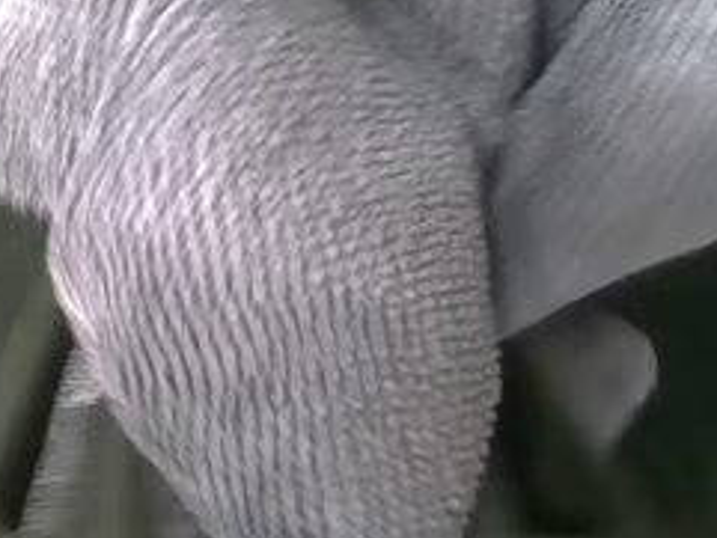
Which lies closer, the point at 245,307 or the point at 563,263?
the point at 245,307

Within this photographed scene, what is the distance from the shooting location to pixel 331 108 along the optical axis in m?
0.073

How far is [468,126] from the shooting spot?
0.083 metres

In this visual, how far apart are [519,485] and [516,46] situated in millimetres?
37

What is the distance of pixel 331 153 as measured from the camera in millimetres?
72

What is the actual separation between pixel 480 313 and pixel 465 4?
0.025m

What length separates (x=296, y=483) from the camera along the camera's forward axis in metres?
0.074

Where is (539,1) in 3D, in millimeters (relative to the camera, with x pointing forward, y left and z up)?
(89, -15, 24)

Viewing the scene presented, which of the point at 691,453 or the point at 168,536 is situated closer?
the point at 168,536

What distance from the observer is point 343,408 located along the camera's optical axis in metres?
0.073

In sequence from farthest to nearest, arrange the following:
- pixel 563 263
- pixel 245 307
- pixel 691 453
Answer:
pixel 691 453, pixel 563 263, pixel 245 307

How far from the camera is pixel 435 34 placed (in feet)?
0.268

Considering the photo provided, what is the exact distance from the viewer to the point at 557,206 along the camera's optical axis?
9.0 centimetres

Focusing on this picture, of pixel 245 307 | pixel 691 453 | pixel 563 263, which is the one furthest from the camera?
pixel 691 453

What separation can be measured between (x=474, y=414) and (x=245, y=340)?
20 mm

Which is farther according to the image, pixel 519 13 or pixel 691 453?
pixel 691 453

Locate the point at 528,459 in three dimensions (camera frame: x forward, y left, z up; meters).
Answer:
(0.084, -0.014, -0.016)

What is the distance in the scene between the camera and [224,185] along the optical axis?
0.228 ft

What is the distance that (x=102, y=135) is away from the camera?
73mm

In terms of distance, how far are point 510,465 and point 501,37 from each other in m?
0.036

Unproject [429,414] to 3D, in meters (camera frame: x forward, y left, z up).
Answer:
(0.076, -0.005, -0.011)

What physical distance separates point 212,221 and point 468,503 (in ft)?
0.101

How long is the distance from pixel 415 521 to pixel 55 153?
1.60 inches
